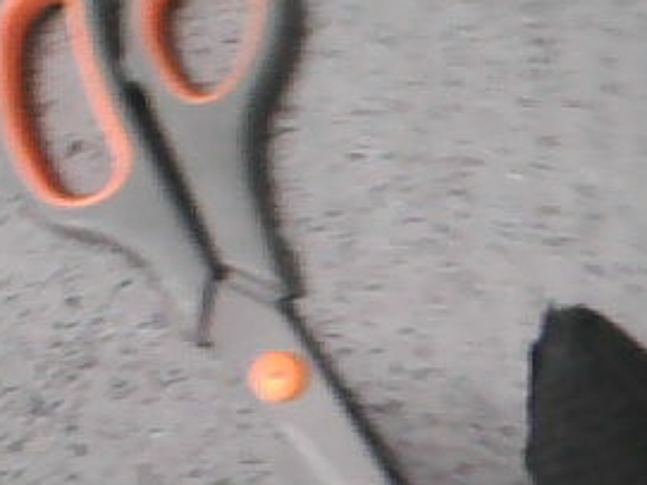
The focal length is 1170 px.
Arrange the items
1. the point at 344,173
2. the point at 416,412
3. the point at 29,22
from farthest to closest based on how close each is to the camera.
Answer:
the point at 29,22 > the point at 344,173 > the point at 416,412

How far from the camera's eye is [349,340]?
0.778 ft

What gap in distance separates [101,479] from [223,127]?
0.075 metres

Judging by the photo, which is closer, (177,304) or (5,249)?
(177,304)

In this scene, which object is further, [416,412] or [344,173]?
[344,173]

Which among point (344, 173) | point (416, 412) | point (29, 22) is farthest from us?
point (29, 22)

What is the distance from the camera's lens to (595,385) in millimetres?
100

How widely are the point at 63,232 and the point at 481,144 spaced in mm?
93

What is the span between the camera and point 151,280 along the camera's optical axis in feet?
0.827

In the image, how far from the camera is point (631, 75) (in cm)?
24.5

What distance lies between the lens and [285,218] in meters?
0.251

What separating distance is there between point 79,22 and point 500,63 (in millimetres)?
98

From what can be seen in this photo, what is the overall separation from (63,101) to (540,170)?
113 millimetres

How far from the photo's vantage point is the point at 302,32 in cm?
26.8

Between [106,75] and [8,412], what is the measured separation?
76 mm

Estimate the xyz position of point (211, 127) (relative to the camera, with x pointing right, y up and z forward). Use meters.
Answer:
(-0.024, 0.025, 0.251)

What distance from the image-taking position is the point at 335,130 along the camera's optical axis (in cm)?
25.6

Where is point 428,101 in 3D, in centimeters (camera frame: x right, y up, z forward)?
(2.3, 3.0, 25.3)

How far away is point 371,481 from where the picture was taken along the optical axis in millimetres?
220

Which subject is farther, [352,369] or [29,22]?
[29,22]

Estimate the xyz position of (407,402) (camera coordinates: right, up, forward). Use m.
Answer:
(0.016, -0.030, 0.230)

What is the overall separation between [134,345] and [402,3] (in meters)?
0.097

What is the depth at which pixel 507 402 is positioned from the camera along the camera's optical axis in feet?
0.741
